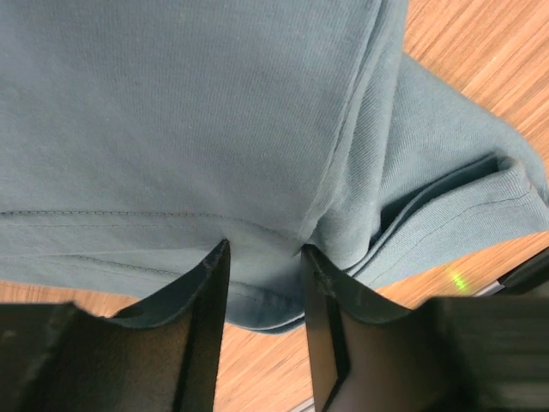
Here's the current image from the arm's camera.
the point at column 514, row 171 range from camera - 0.118 metres
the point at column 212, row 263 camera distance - 0.116 metres
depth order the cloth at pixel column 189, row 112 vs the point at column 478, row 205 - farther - The point at column 478, row 205
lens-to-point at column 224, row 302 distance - 0.126 metres
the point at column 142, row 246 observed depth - 0.138 metres
